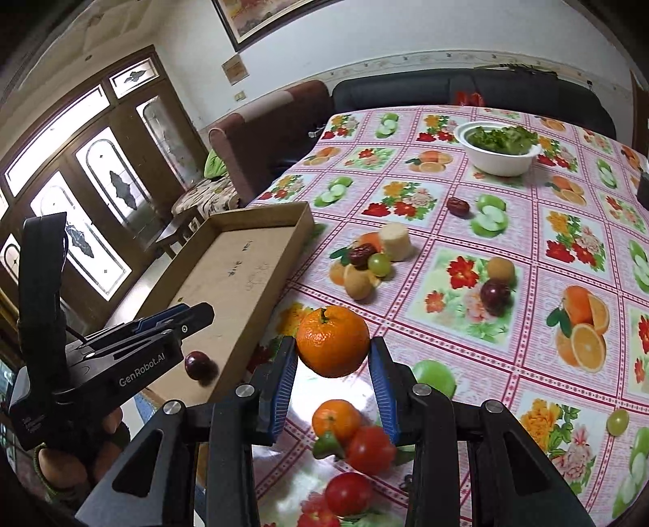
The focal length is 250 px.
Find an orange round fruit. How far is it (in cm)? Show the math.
Position in the image: (332, 337)
Opposite edges: (297, 346), (369, 336)
Span in the image = √((369 - 297)² + (346 - 336)²) = 73 px
Real span ≈ 3.3 cm
Distance from the camera = focal length × real span / span in the image = 250 × 3.3 / 73 = 11.3 cm
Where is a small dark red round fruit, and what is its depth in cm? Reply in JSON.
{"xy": [199, 367], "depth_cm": 21.3}
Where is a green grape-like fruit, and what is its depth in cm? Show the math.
Position in the image: (379, 264)
Opposite edges: (370, 255), (388, 273)
Span in the image = √((388 - 370)² + (273 - 255)²) = 25 px
Real span ≈ 2.6 cm
Distance from the camera = focal length × real span / span in the image = 250 × 2.6 / 25 = 26.0 cm
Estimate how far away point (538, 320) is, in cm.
16.1
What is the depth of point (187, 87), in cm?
206.2
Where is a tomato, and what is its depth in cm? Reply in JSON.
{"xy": [370, 450], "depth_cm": 12.7}
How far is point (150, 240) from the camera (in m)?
2.511
